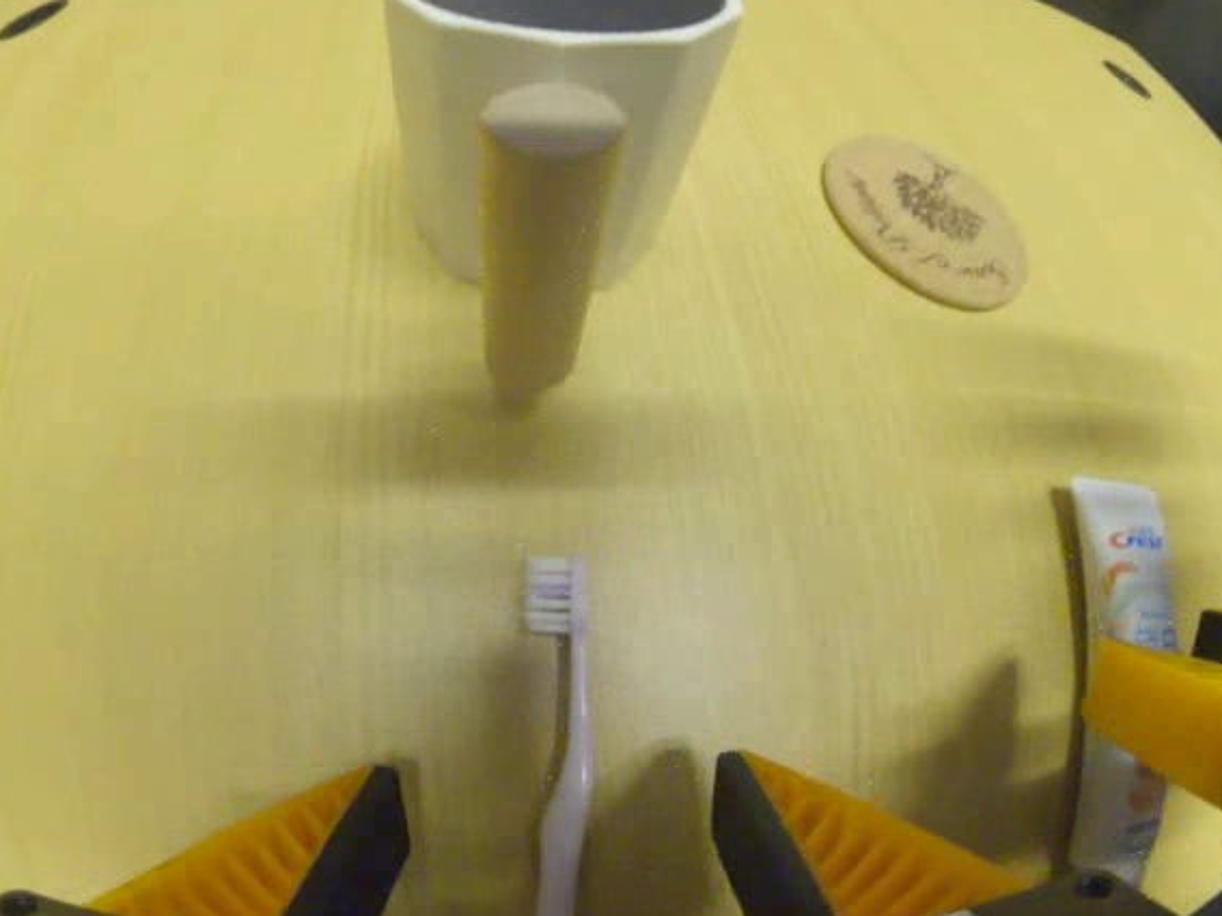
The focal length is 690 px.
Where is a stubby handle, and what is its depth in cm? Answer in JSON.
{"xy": [554, 126], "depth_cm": 8.9}
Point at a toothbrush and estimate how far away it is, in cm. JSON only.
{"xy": [554, 589], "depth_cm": 16.4}
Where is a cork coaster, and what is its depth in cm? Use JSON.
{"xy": [919, 212], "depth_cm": 22.3}
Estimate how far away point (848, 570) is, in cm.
17.4
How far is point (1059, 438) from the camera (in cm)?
19.6
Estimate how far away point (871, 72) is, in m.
0.259
